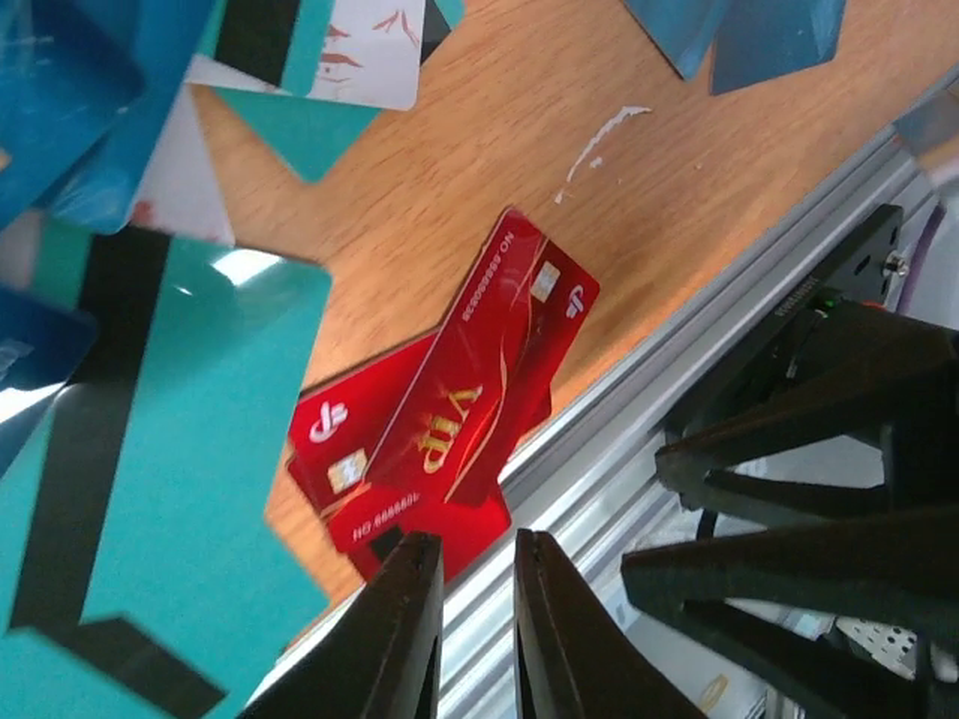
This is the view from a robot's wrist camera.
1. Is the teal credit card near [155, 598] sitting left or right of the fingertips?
left
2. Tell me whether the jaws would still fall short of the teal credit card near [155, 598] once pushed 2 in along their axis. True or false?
false
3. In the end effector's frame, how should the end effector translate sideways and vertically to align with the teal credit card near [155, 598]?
left by 3.0 in, down by 1.5 in
